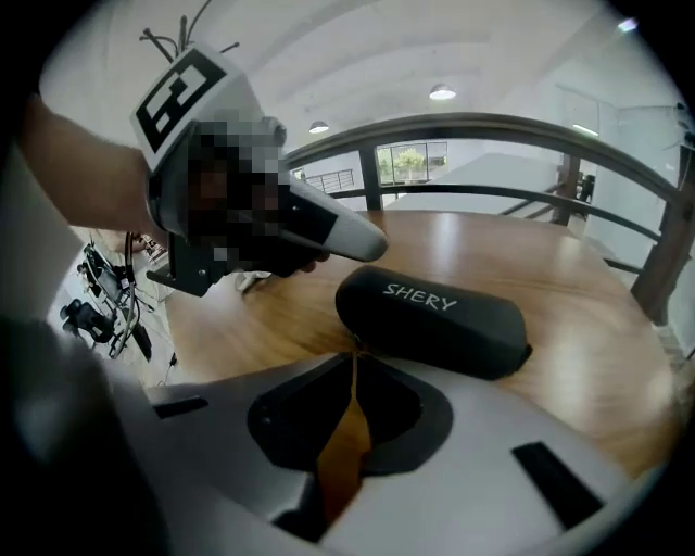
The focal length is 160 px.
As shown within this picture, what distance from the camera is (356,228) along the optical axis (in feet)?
0.317

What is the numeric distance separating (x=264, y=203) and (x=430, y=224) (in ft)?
1.263

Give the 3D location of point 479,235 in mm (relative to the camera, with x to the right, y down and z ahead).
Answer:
(268, -83, 279)

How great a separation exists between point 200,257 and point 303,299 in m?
0.144

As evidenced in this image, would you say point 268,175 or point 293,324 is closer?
point 268,175

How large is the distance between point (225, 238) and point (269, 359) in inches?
5.05

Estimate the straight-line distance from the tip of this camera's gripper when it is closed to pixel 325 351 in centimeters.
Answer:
5.1

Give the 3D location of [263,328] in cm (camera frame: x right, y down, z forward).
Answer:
(-10.9, 6.8, 18.9)

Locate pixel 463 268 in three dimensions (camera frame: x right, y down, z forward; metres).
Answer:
(0.165, -0.010, 0.208)

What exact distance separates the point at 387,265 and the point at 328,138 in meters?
0.622

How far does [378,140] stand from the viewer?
47.1 centimetres

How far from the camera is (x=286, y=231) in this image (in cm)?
8.9

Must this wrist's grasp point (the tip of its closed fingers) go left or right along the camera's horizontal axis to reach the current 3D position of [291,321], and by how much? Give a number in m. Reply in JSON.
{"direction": "left", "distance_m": 0.064}

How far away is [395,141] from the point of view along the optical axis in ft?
1.482

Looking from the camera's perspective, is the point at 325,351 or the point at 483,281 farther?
the point at 483,281

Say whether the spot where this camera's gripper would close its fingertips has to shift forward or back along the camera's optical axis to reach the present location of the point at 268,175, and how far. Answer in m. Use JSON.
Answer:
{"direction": "back", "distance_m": 0.039}

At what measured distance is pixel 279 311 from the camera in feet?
0.695

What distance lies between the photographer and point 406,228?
14.20 inches

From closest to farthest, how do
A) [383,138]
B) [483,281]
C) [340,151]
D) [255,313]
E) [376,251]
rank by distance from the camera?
[376,251], [483,281], [255,313], [383,138], [340,151]

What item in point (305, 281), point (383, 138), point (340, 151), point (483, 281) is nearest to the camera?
point (483, 281)

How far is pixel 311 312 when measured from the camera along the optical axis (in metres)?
0.200

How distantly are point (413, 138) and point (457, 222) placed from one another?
329 mm

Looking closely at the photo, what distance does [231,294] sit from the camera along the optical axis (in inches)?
10.64

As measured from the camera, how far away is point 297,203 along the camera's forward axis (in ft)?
0.265

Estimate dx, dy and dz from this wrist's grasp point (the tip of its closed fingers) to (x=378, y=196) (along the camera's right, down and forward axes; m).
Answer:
(0.124, -0.365, 0.494)

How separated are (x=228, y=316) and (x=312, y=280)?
5.80 inches

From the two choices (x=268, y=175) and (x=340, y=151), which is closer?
(x=268, y=175)
